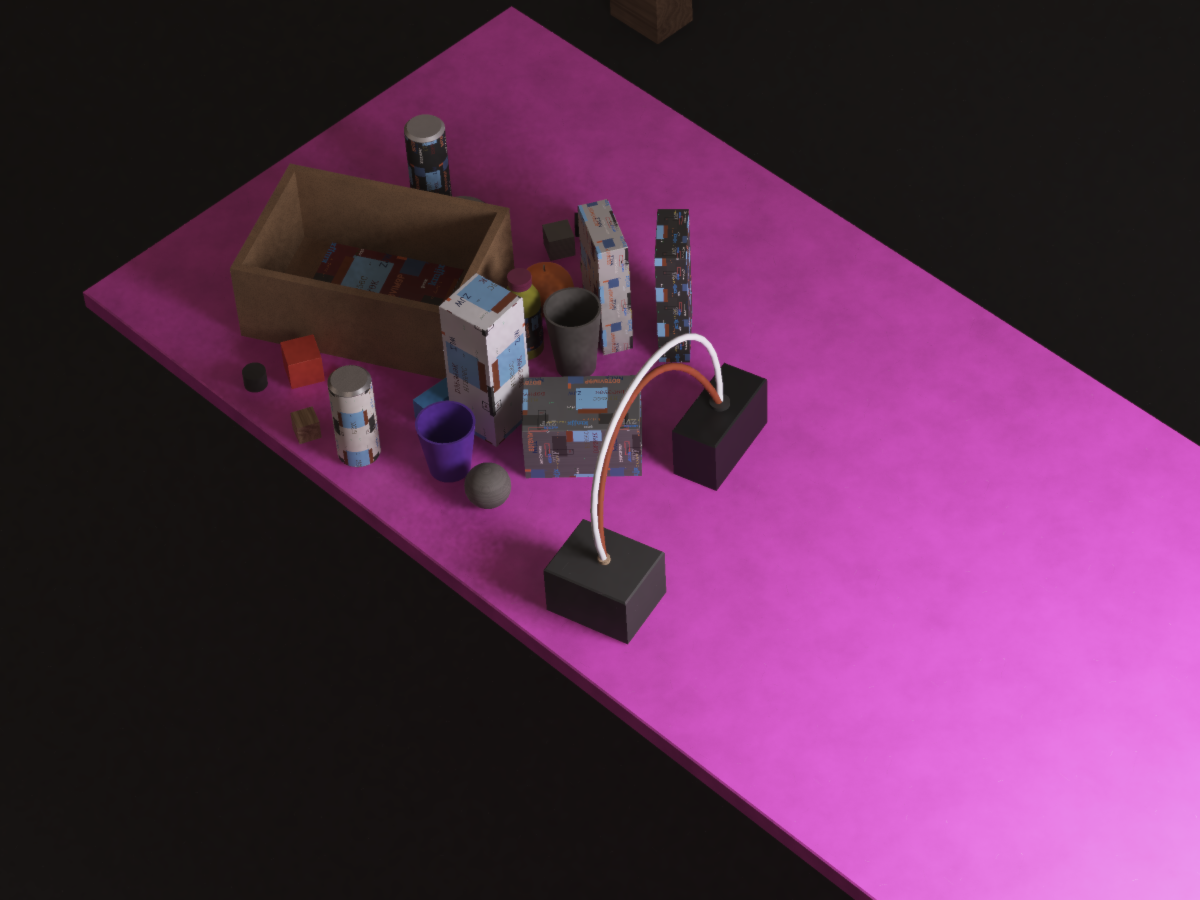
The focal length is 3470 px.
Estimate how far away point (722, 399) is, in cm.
419.5
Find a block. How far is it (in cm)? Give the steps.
Pixel: (302, 361)
Edges: (296, 338), (308, 384)
Size in pixels = √((308 - 296)² + (384 - 338)²) = 48 px
True size ≈ 6.0 cm
Distance from the camera = focal length · true size / size in pixels = 3470 · 6.0 / 48 = 433.8 cm
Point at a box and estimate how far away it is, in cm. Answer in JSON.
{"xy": [673, 282], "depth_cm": 425.6}
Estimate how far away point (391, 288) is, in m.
4.440
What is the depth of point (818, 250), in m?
4.486
